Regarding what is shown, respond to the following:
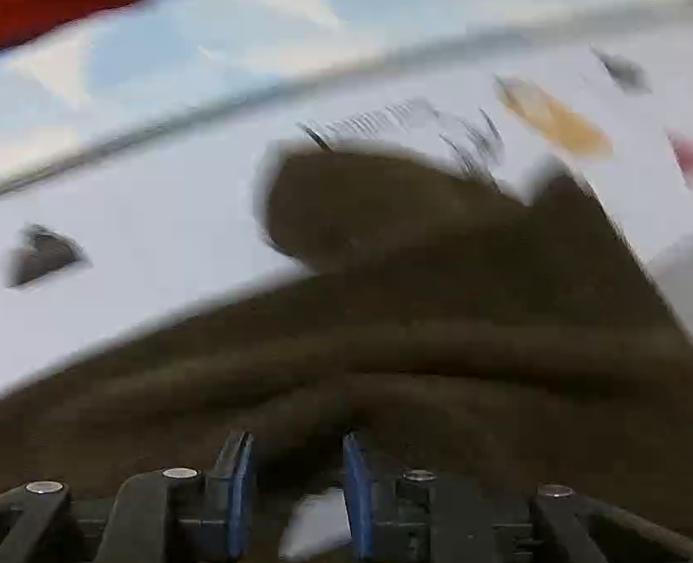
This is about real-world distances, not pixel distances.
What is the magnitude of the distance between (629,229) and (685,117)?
8.90 inches

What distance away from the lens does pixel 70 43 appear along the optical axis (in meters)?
0.617

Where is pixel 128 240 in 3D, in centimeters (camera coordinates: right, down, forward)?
(-15.2, -3.0, 41.9)

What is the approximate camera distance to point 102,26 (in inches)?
25.23

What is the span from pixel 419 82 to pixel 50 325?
15.68 inches

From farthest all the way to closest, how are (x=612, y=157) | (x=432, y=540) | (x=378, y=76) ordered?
(x=378, y=76)
(x=612, y=157)
(x=432, y=540)

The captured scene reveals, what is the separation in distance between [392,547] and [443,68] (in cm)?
57.4

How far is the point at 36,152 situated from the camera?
1.592 ft

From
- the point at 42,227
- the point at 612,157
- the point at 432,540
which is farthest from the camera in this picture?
the point at 612,157

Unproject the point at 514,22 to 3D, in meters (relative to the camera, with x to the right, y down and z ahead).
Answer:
(0.202, -0.308, 0.679)

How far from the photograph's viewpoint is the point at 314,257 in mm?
385

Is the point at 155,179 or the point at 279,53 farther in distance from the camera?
the point at 279,53

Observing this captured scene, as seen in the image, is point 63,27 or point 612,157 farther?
point 63,27

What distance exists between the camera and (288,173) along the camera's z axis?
1.504 feet

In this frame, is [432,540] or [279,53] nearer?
[432,540]

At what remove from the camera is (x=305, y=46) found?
61.7 centimetres

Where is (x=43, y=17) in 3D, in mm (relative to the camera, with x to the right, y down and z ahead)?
(-350, -314, 623)

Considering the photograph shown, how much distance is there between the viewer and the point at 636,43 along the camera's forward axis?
67.7 cm

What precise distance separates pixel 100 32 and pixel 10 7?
0.116 meters

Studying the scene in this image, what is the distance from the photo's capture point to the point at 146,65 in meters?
0.593

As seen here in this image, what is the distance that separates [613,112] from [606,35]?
0.205 meters

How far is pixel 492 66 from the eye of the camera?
60.5 centimetres

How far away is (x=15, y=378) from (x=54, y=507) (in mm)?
293
